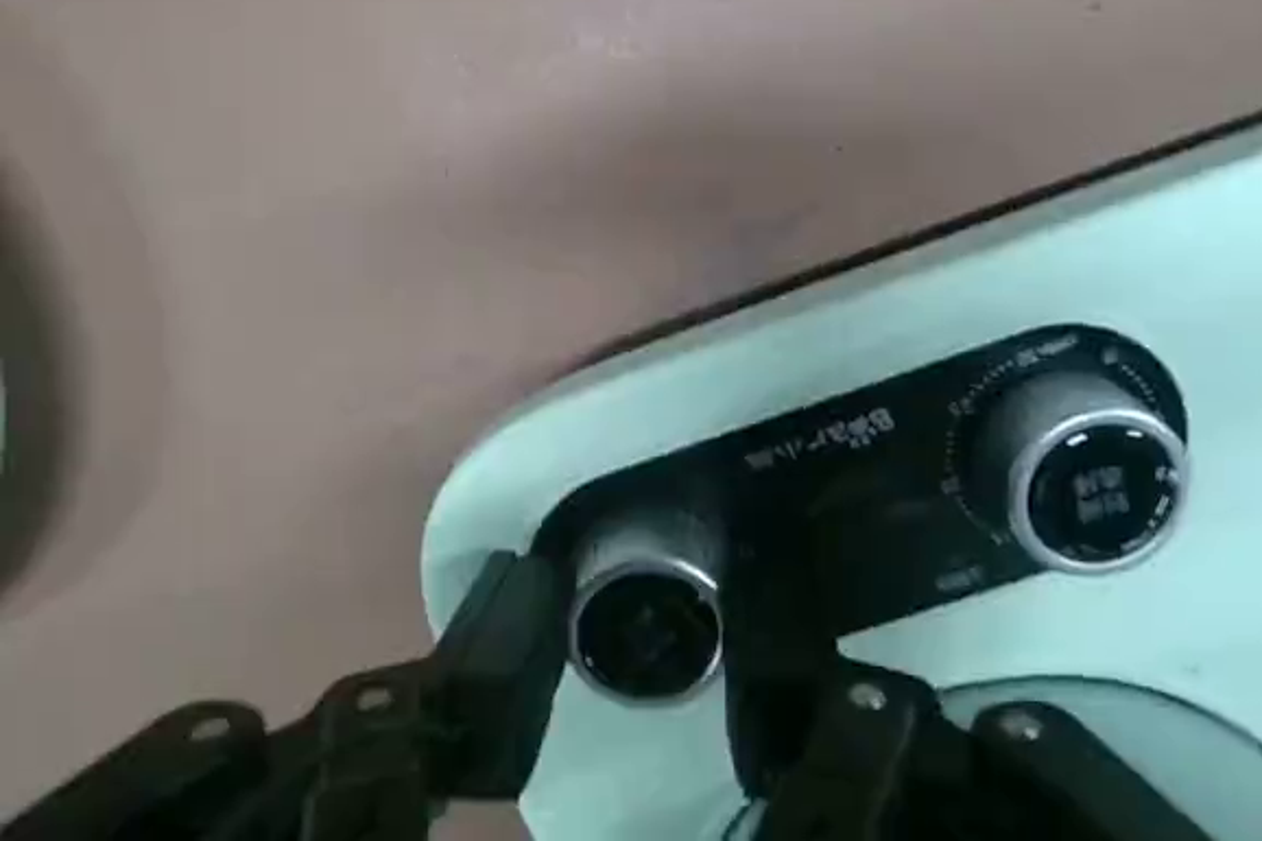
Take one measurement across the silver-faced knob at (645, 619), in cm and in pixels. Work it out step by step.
Actual span ≈ 3.5 cm
Edges: (643, 704), (648, 512)
Span in the image = √((648 - 643)² + (704 - 512)²) = 192 px
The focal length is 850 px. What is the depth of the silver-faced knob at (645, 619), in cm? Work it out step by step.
Distance from the camera = focal length · actual span / span in the image = 850 · 3.5 / 192 = 15.5 cm
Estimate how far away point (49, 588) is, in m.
0.23
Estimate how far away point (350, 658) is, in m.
0.24
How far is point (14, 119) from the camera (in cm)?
20.3
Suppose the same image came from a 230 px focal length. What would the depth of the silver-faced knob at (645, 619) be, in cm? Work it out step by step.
Distance from the camera = focal length · actual span / span in the image = 230 · 3.5 / 192 = 4.2 cm
